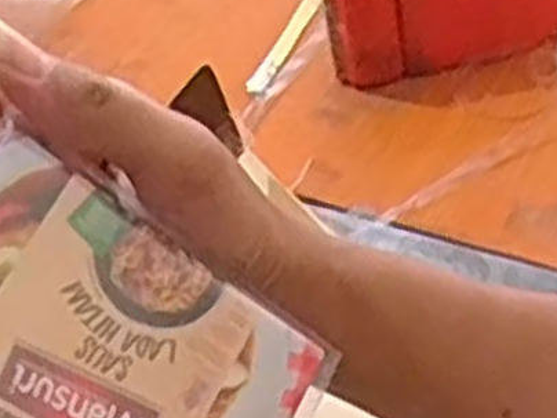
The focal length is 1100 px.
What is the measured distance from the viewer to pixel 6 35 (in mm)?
316

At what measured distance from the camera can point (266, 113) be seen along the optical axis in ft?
1.971

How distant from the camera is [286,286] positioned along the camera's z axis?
364mm

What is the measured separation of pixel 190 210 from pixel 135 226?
1.8 centimetres

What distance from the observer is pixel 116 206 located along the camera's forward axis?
0.343 meters

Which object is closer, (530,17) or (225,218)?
(225,218)

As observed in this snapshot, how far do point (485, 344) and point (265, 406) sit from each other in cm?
8.0

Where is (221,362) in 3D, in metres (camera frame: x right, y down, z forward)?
(-0.018, 0.048, 0.348)

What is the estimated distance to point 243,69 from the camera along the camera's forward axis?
63.0cm

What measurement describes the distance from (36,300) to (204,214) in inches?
2.31

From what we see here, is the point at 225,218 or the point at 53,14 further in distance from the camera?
the point at 53,14

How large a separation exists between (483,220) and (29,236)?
0.842 ft

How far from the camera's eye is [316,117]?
0.591 metres

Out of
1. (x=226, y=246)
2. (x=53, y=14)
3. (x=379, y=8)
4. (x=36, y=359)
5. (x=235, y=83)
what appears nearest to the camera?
(x=36, y=359)

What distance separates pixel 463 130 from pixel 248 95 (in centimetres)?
12.4

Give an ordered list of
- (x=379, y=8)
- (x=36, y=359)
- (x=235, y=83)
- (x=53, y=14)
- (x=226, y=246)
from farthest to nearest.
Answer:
(x=53, y=14) > (x=235, y=83) > (x=379, y=8) > (x=226, y=246) > (x=36, y=359)

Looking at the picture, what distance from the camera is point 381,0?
0.561 meters

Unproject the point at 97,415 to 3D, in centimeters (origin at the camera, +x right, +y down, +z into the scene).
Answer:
(-5.3, 6.1, 32.6)

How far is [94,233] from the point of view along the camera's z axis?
1.106ft

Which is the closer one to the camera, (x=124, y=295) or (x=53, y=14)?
(x=124, y=295)

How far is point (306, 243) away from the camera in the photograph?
14.86 inches

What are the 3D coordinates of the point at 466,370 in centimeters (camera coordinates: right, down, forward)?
(6.5, 5.5, 37.5)
